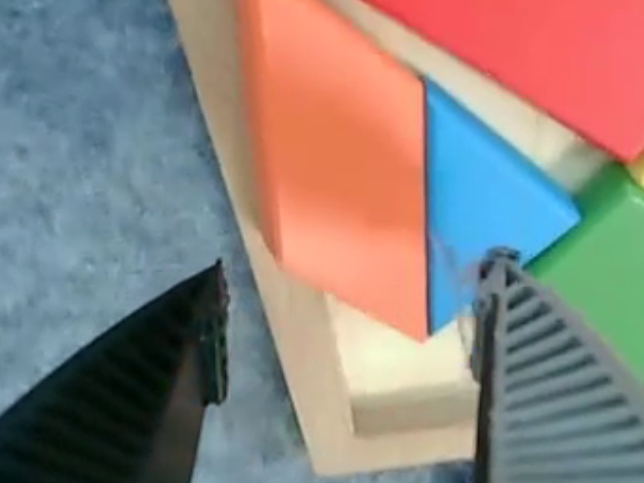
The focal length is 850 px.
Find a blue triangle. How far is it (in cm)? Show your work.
Location: (488, 193)
Opposite edges: (428, 205), (571, 201)
Size in pixels = sqrt((571 - 428)**2 + (205 - 201)**2) = 143 px
Physical size ~ 2.3 cm
Depth = focal length * physical size / size in pixels = 850 * 2.3 / 143 = 13.7 cm
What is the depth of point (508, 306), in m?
0.11
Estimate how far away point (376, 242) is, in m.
0.14
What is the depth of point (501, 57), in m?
0.12
